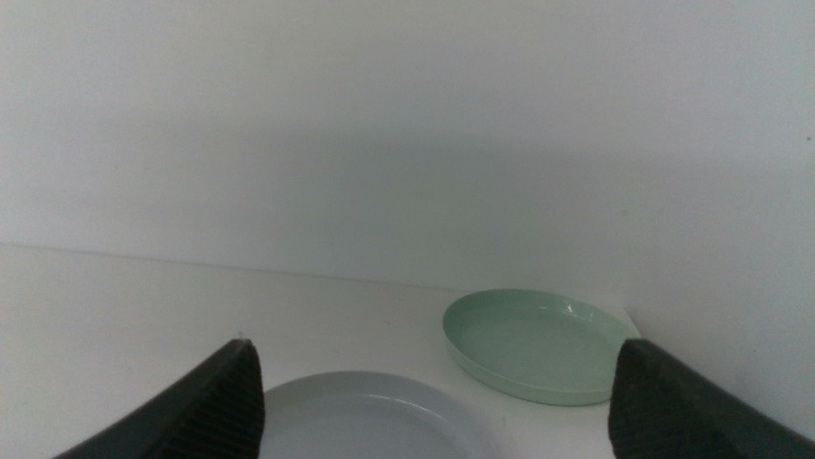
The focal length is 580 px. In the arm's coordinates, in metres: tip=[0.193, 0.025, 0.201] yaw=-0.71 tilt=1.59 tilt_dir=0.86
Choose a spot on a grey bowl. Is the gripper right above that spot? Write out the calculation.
Grey bowl: at (369, 415)
Going straight down, the gripper lands: below the picture
Error right in the picture ≈ -0.011 m
Error up in the picture ≈ 0.262 m
Picture right, in the arm's axes = (cos(yaw), sin(yaw)) = (cos(-0.71), sin(-0.71)) = (0.758, -0.652)
Picture up, in the arm's axes = (-sin(yaw), cos(yaw)) = (0.652, 0.758)
Move = error right × picture right + error up × picture up = -0.011 × (0.758, -0.652) + 0.262 × (0.652, 0.758) = (0.162, 0.206) m
Goal = tip + move = (0.193, 0.025) + (0.162, 0.206) = (0.355, 0.231) m
Distance to move = √(0.162² + 0.206²) = 0.262 m
Lined up (within 0.02 m)? 0.262 ≥ 0.02, so no
